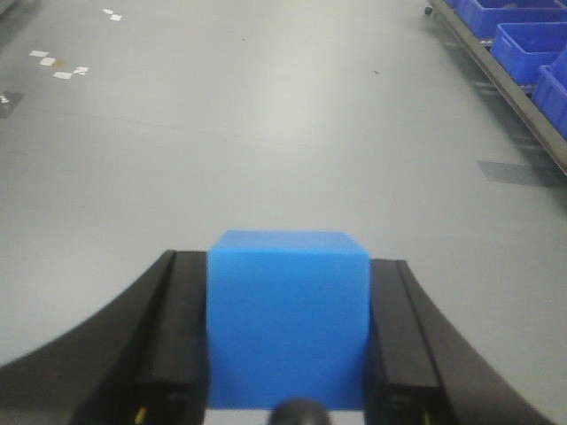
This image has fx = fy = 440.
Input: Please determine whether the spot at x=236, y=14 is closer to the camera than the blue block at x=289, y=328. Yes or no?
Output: No.
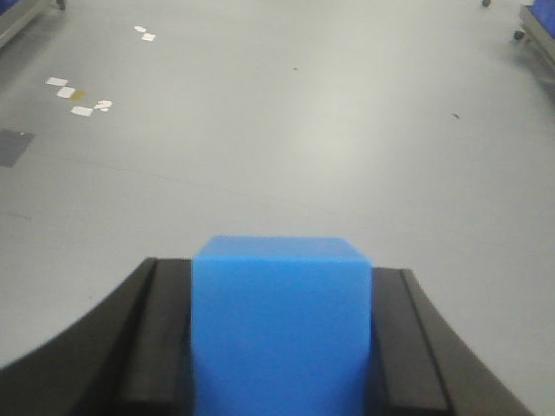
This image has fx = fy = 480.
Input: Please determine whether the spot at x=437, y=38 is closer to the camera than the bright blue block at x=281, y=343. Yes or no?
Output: No.
